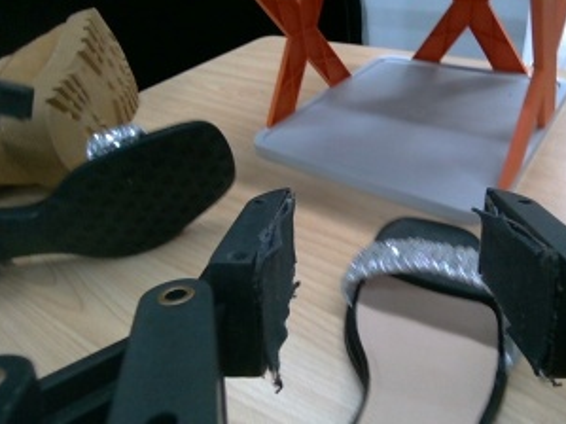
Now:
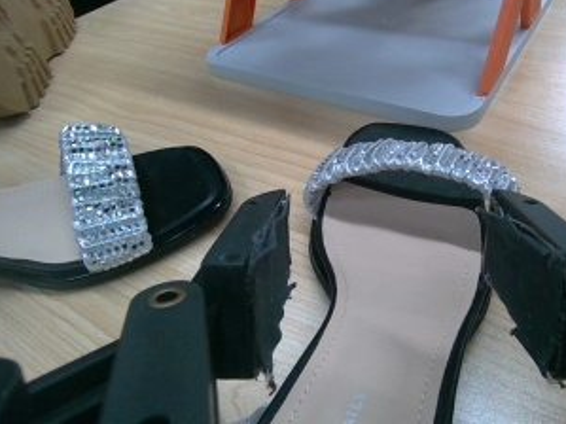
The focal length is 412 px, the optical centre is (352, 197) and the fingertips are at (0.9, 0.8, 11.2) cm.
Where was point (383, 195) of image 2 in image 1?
[411, 287]
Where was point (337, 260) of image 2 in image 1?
[371, 348]
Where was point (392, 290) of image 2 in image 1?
[419, 380]
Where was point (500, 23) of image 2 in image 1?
[521, 121]
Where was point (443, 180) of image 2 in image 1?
[465, 282]
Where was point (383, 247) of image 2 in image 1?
[411, 337]
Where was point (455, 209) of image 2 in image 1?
[475, 304]
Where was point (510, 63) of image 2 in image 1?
[527, 160]
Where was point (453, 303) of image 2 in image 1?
[471, 397]
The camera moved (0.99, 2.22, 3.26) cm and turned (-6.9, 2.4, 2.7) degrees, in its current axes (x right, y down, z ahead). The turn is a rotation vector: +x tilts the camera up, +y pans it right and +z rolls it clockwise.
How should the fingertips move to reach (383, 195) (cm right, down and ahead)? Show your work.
Same point in image 1: (411, 287)
Lens distortion: small
With the camera's turn undone = (411, 287) rotated by (6.9, -2.4, -2.7) degrees = (395, 233)
Parallax in y = 233 - 195 = 38 px
Pixels from centre = 233 - 197 = 36 px
Depth = (focal length × move down - pixels from centre × move ahead) / parallax = (412 × 2.22 - 36 × 3.26) / 38 = (914.64 - 117.36) / 38 = 797.28 / 38 = 21.0 cm
Right of the camera = (x - centre x) × depth / focal length = (383 - 352) × 21.0 / 412 = 1.6 cm
Down from the camera = (y - centre y) × depth / focal length = (195 - 197) × 21.0 / 412 = -0.1 cm
From the fingertips = (right, down, depth) - fingertips = (1.6, -0.1, 21.0) - (0.9, 0.8, 11.2) = (0.7, -0.9, 9.8) cm
Would the fingertips close on that exact spot? no
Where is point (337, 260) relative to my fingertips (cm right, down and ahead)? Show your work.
Same point in image 1: (371, 348)
Lens distortion: small
With the camera's turn undone = (371, 348) rotated by (6.9, -2.4, -2.7) degrees = (359, 293)
Parallax in y = 293 - 260 = 33 px
Pixels from centre = 293 - 197 = 96 px
Depth = (focal length × move down - pixels from centre × move ahead) / parallax = (412 × 2.22 - 96 × 3.26) / 33 = (914.64 - 312.96) / 33 = 601.68 / 33 = 18.2 cm
Right of the camera = (x - centre x) × depth / focal length = (337 - 352) × 18.2 / 412 = -0.7 cm
Down from the camera = (y - centre y) × depth / focal length = (260 - 197) × 18.2 / 412 = 2.8 cm
From the fingertips = (right, down, depth) - fingertips = (-0.7, 2.8, 18.2) - (0.9, 0.8, 11.2) = (-1.6, 2.0, 7.0) cm
Would the fingertips close on that exact spot? no
